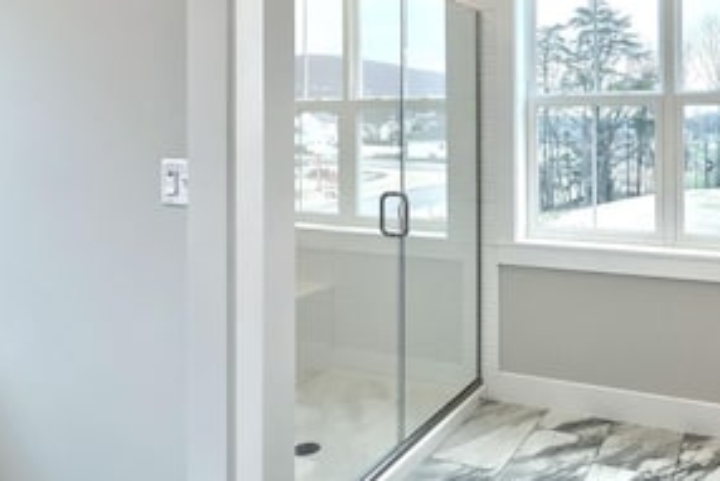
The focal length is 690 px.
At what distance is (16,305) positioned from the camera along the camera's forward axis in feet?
7.62

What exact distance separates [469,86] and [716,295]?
143 cm

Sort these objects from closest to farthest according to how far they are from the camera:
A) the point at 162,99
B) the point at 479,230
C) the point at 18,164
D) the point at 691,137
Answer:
the point at 162,99
the point at 18,164
the point at 691,137
the point at 479,230

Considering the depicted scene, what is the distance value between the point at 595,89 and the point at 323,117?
4.17ft

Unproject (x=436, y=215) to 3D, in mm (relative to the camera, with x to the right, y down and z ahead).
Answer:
(355, -117, 3053)

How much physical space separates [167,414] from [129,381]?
15 cm

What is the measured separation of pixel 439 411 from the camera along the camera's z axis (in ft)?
10.2

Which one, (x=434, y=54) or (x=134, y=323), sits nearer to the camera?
(x=134, y=323)

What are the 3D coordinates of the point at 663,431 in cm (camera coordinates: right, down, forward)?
(129, 81, 285)

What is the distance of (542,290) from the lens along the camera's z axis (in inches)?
123

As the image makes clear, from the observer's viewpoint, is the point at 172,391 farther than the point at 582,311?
No

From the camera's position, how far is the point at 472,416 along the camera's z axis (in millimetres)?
3194

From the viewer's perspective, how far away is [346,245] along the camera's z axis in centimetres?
271

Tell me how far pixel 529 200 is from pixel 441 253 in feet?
1.62

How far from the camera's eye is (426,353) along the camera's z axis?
309 cm

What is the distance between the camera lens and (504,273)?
3226 millimetres

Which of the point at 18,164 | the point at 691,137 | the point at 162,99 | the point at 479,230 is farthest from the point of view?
the point at 479,230

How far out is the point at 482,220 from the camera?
128 inches

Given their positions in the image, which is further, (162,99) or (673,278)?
(673,278)

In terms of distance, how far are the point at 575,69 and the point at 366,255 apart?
1.27 m

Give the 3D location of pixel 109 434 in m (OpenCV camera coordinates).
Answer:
(-0.64, 0.50, 2.17)

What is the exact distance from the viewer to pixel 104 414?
2171 mm

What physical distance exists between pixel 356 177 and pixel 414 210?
0.33 metres
